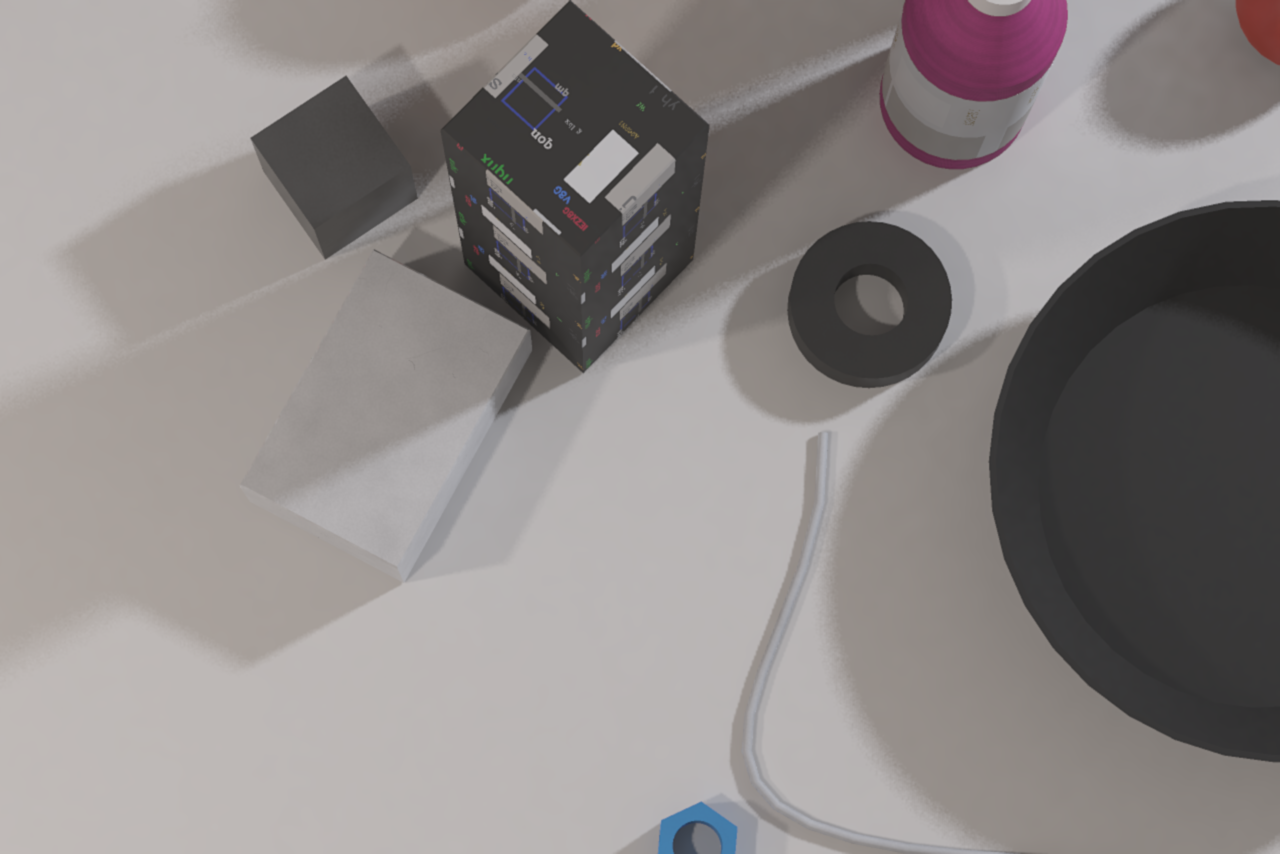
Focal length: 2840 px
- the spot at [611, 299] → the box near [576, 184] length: 0.11 m
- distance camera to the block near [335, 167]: 1.21 m
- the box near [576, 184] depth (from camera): 1.05 m
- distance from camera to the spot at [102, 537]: 1.22 m
